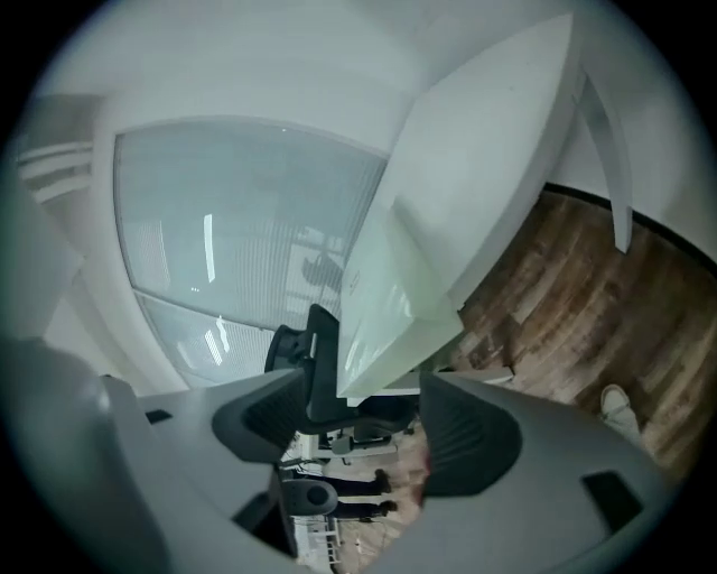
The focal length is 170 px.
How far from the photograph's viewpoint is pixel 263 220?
0.694 meters

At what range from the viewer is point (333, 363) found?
0.610m

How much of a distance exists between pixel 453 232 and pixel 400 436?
250.2cm

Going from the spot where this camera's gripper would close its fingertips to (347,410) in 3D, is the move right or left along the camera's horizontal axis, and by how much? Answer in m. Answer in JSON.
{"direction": "left", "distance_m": 0.045}

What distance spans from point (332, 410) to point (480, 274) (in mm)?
639

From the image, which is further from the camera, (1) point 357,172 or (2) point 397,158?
(1) point 357,172

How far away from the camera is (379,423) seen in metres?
0.716

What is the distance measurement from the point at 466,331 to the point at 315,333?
120.3 centimetres

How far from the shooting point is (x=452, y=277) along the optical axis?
0.581ft

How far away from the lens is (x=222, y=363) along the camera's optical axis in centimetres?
122.4

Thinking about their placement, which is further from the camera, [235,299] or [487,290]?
[487,290]

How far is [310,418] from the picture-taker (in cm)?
46.1

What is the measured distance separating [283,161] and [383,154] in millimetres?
425

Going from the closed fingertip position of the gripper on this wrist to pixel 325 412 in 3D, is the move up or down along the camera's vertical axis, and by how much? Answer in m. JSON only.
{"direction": "down", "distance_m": 0.387}

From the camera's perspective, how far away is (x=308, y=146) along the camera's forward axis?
55.8 centimetres

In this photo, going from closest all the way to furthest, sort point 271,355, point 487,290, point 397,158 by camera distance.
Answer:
point 397,158
point 271,355
point 487,290

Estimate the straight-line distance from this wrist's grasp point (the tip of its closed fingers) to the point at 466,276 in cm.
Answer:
15.4

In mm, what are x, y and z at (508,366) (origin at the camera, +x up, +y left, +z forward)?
(-474, -891, 770)

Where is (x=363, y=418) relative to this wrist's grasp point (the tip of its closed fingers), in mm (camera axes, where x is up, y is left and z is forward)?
(-528, -19, 530)

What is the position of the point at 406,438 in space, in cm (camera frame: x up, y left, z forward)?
(-186.7, -55.8, 162.5)

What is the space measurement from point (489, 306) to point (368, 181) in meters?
1.175

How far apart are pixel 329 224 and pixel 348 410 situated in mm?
813

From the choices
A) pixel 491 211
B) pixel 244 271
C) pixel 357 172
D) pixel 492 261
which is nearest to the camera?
pixel 491 211

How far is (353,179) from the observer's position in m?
0.660

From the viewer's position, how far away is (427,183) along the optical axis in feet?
0.874

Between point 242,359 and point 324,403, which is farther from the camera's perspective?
point 242,359

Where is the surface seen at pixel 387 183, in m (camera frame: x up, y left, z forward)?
(0.355, -0.089, 0.515)
